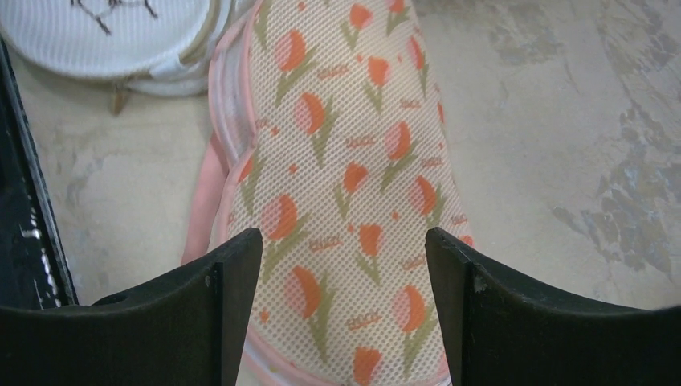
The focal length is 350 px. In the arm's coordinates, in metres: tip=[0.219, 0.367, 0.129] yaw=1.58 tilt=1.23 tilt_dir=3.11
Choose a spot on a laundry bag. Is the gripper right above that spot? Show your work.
Laundry bag: at (327, 169)
Where the gripper would land: (329, 260)
Gap right in the picture ≈ -0.003 m
Gap up in the picture ≈ 0.059 m
Picture right, in the arm's axes = (cos(yaw), sin(yaw)) = (cos(1.58), sin(1.58)) = (-0.009, 1.000)
Picture up, in the arm's axes = (-sin(yaw), cos(yaw)) = (-1.000, -0.009)
Move = gap right * picture right + gap up * picture up = -0.003 * (-0.009, 1.000) + 0.059 * (-1.000, -0.009) = (-0.059, -0.004) m
Target = tip + move = (0.219, 0.367) + (-0.059, -0.004) = (0.160, 0.363) m
Length of the move = sqrt((-0.059)^2 + (-0.004)^2) = 0.059 m
Lined up (within 0.02 m)? 0.059 >= 0.02, so no
